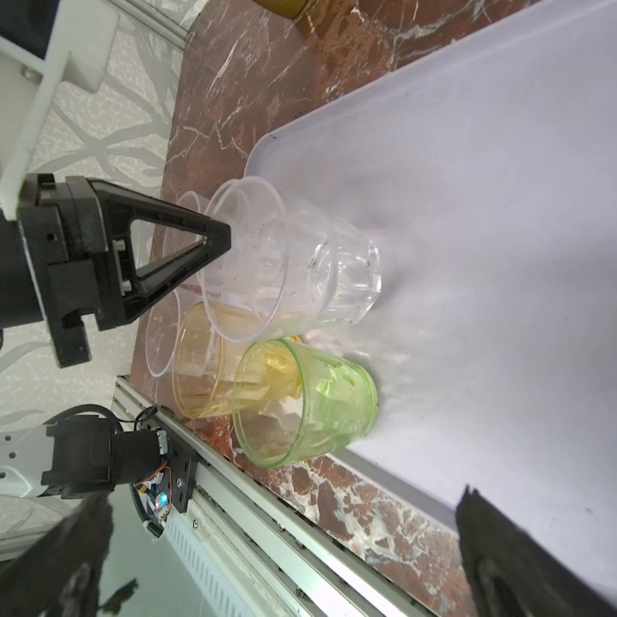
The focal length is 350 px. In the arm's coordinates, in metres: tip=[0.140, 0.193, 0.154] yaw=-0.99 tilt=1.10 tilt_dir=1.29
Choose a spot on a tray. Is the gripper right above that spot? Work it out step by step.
Tray: pixel (555, 170)
Spot straight below the gripper: (496, 462)
Gap right in the image ≈ 0.050 m
Gap up in the image ≈ 0.137 m
Image right, in the arm's axes = (cos(yaw), sin(yaw)) = (cos(-0.99), sin(-0.99)) = (0.549, -0.836)
Image up, in the arm's axes = (-sin(yaw), cos(yaw)) = (0.836, 0.549)
Move = gap right · image right + gap up · image up = 0.050 · (0.549, -0.836) + 0.137 · (0.836, 0.549) = (0.142, 0.033) m
New position = tip + move = (0.140, 0.193) + (0.142, 0.033) = (0.282, 0.226) m
Distance to move = √(0.142² + 0.033²) = 0.146 m
Lined up (within 0.02 m)? 0.146 ≥ 0.02, so no
